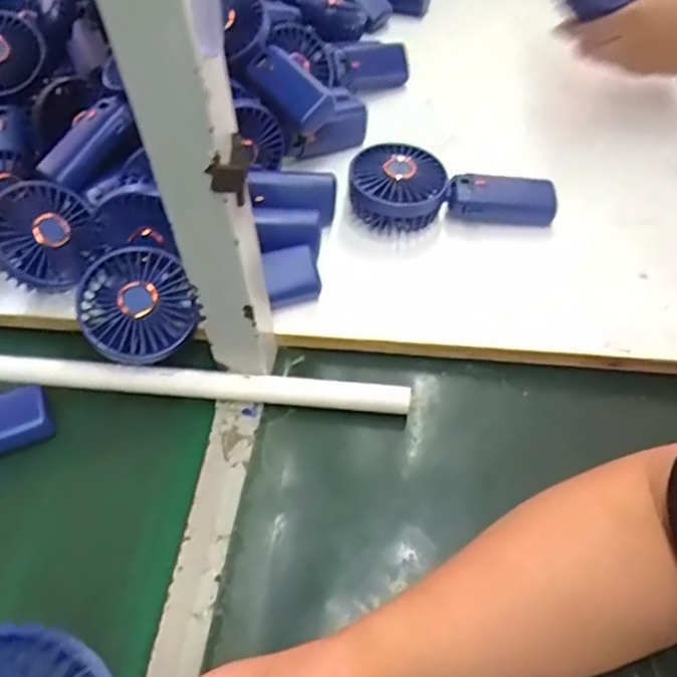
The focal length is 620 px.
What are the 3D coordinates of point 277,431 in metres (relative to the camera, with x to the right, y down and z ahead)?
(-0.045, 0.068, 0.456)

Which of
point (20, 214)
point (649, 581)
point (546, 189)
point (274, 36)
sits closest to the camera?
point (649, 581)

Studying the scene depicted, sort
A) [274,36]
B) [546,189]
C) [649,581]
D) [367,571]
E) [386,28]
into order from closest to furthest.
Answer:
[649,581] < [367,571] < [546,189] < [274,36] < [386,28]

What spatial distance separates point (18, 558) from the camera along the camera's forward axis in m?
0.43

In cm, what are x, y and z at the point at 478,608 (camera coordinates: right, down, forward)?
(7.4, 14.2, 32.5)

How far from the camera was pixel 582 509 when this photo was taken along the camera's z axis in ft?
1.14

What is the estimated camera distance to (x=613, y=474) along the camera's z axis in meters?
0.37

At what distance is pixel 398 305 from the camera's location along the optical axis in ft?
1.79

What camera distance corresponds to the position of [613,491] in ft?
1.16

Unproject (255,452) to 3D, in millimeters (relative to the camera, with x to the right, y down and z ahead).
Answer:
(-60, 82, 446)

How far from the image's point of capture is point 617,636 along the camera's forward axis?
0.33m

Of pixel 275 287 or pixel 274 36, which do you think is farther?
pixel 274 36

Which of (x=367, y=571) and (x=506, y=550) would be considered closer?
(x=506, y=550)

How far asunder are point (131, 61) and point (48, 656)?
0.26m

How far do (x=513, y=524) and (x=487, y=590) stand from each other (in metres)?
0.04

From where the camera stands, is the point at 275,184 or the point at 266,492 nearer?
the point at 266,492

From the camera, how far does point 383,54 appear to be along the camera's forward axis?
68.2cm

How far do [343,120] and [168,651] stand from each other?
474 millimetres

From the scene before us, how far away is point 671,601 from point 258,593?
234 millimetres

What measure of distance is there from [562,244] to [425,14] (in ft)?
1.37

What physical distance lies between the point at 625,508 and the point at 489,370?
16.6 centimetres

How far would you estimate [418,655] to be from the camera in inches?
12.38

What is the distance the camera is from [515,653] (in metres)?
0.33
